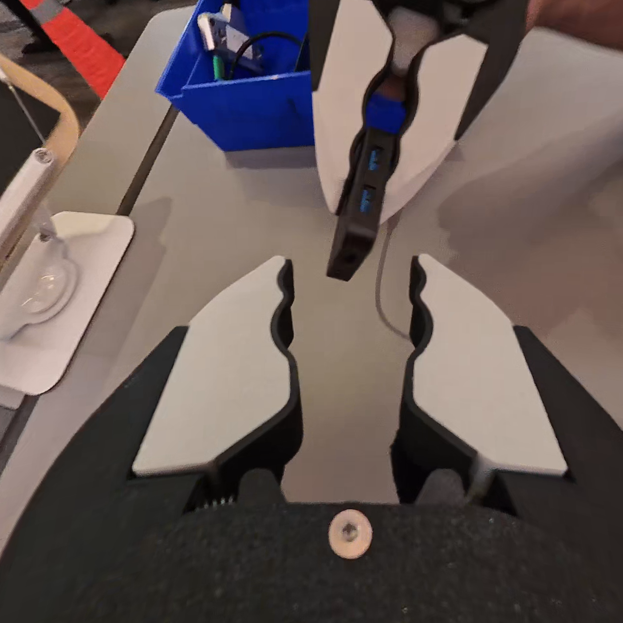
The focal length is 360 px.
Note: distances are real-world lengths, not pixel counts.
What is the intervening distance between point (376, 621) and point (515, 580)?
1.8cm

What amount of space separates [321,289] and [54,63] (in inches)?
116.18

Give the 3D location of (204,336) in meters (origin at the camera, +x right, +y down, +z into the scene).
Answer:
(-0.025, 0.006, 0.093)

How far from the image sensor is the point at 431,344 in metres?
0.084

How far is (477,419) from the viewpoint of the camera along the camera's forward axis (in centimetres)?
6.7

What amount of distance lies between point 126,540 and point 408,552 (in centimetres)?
4.0

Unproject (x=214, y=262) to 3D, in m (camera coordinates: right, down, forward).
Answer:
(-0.105, -0.056, 0.413)

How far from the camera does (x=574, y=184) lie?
0.290m

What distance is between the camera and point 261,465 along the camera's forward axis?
73mm

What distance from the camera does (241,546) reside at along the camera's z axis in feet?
0.169

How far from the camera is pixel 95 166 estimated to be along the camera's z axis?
1.831ft

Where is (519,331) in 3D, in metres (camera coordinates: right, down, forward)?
(0.053, 0.005, 0.085)

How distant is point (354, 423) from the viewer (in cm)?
29.9

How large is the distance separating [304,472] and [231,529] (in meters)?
0.268

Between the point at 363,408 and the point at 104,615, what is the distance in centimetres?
26.5

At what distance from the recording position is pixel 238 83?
0.341 m

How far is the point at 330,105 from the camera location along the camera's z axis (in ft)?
0.512
